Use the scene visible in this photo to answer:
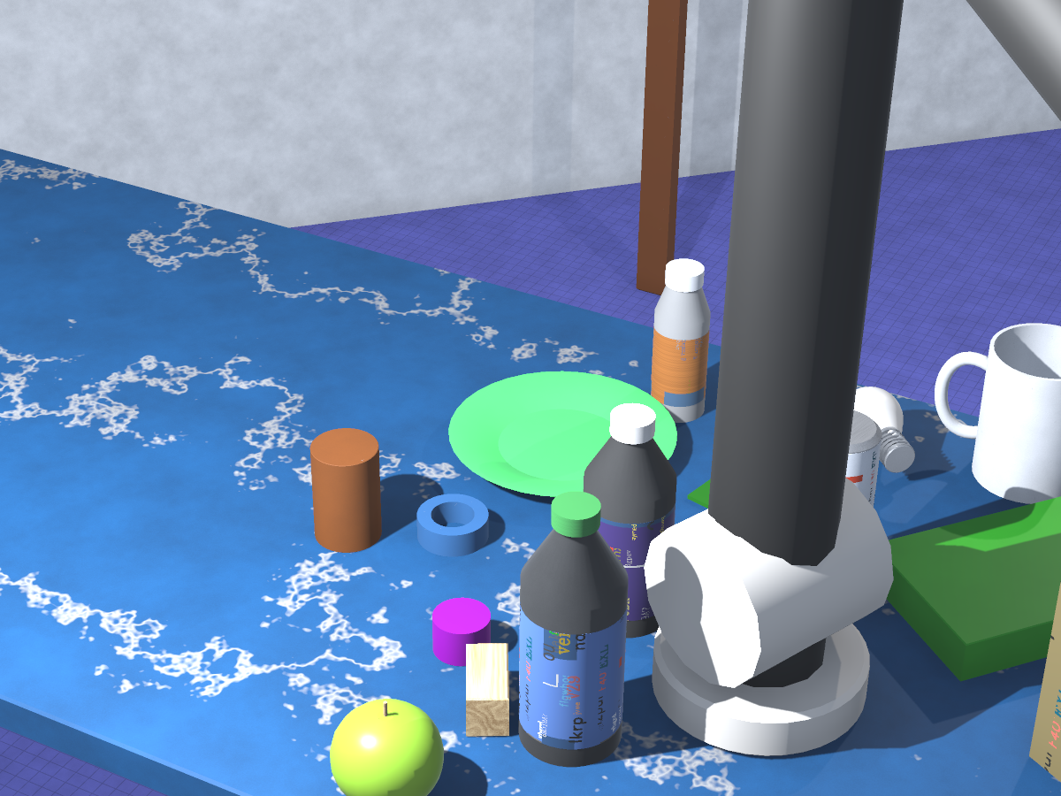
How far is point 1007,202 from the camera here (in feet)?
13.045

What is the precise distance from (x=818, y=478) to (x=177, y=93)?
101.32 inches

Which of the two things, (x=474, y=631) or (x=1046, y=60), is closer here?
(x=1046, y=60)

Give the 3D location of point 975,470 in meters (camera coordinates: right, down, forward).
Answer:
(0.341, 0.055, 1.625)

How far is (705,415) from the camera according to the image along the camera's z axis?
1.699 m

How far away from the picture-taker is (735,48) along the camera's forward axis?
3939 mm

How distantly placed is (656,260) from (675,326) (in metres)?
1.998

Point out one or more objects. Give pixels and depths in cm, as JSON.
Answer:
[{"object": "bottle", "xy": [681, 341], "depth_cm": 164.9}, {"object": "block", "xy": [487, 690], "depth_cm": 136.1}]

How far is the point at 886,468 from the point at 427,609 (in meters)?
0.374

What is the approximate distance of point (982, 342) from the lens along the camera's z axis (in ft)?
11.626

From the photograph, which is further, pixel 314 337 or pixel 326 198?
pixel 326 198

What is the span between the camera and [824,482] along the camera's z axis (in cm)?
128.3

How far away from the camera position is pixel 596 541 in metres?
1.286

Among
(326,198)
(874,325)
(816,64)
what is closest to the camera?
(816,64)

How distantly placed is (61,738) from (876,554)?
0.543 meters

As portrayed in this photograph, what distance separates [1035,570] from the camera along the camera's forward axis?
1476 millimetres

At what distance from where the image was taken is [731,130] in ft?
13.224

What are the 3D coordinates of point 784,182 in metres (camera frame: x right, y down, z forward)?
(0.140, -0.119, 1.171)
